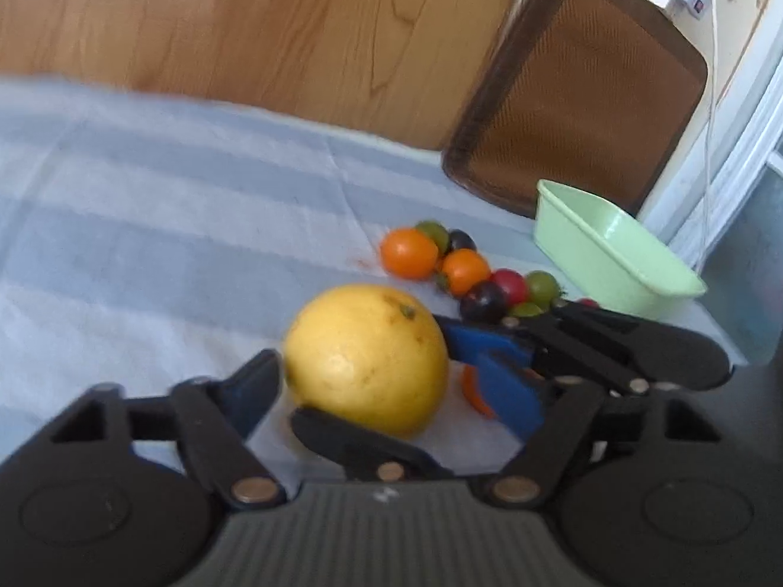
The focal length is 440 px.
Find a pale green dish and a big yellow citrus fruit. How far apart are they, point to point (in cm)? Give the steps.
Pale green dish: at (599, 247), depth ~ 33.8 cm
Big yellow citrus fruit: at (366, 351), depth ~ 13.8 cm
Offset in the image plane ~ 18.8 cm
Depth offset = 33.8 - 13.8 = 20.0 cm
Straight-line distance = sqrt(offset in the image plane**2 + depth offset**2) = sqrt(18.8**2 + 20.0**2) = 27.4 cm
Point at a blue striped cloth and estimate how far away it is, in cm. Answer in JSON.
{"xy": [86, 236], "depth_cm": 18.9}
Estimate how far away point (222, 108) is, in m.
0.405
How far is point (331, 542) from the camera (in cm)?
4.9
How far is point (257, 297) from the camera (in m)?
0.210
